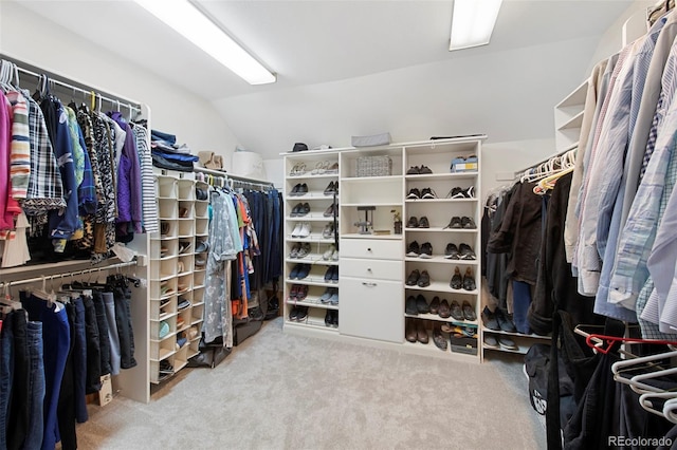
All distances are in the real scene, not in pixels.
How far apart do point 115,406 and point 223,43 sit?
2.55 meters

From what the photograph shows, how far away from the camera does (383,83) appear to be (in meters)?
2.42

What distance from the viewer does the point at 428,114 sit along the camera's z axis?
2.59 meters

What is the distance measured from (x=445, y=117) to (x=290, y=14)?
5.46 feet

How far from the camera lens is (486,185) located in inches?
106

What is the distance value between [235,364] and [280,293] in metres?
1.25

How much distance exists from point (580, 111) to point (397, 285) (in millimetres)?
1794

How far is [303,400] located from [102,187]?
5.69 ft

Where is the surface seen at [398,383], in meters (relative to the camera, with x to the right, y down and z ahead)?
(0.45, 1.19, 1.96)

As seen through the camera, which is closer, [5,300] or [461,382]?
[5,300]

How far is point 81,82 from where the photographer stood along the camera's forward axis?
143 cm

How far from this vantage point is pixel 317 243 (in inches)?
124

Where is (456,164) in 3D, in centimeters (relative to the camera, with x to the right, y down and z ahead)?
(108, -56, 239)

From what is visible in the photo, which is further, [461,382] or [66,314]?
[461,382]

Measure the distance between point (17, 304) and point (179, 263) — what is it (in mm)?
894

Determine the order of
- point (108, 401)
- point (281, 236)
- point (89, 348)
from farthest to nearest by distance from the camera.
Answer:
point (281, 236) > point (108, 401) > point (89, 348)

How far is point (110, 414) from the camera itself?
1.64 metres

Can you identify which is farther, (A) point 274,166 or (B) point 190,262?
(A) point 274,166

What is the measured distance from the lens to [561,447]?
1046 mm

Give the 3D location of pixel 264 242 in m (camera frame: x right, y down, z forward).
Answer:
(-0.82, 0.19, 2.92)

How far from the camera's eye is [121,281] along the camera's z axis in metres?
1.65

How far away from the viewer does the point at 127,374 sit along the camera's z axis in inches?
70.4

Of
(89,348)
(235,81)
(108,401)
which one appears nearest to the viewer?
(89,348)
